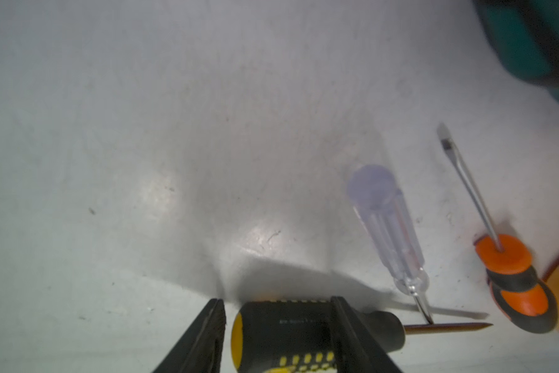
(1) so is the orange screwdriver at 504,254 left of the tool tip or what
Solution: no
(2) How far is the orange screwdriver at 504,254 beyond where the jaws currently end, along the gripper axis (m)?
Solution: 0.016 metres.
